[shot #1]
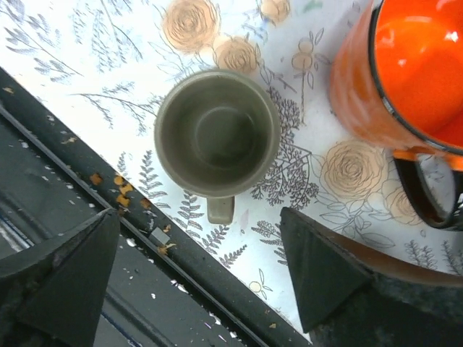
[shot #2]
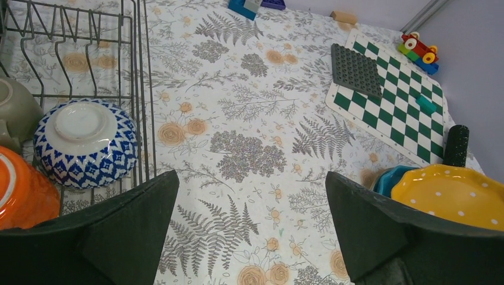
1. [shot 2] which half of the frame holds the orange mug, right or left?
Left
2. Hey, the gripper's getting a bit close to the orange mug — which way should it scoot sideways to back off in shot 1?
Left
